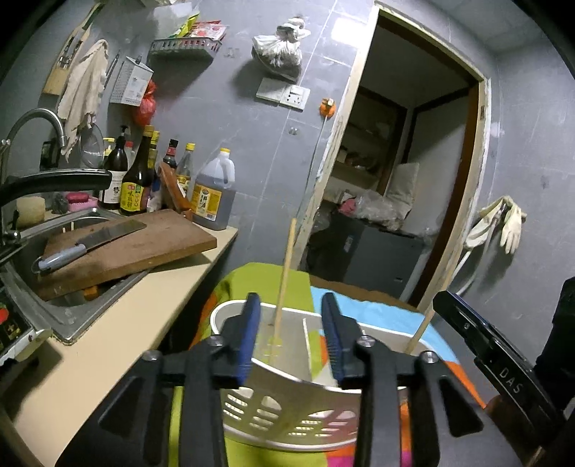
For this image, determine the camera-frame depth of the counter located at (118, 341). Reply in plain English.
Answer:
Approximately 0.177 meters.
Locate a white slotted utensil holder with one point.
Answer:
(287, 405)
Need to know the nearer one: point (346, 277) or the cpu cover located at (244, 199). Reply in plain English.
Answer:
This photo doesn't show any cpu cover.
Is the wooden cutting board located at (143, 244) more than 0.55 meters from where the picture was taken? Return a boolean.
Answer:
false
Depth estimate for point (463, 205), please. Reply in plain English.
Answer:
Point (463, 205) sits about 0.797 meters away.
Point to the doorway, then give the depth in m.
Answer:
(413, 179), 1.457 meters
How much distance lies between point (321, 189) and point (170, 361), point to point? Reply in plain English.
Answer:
My estimate is 0.736 meters.
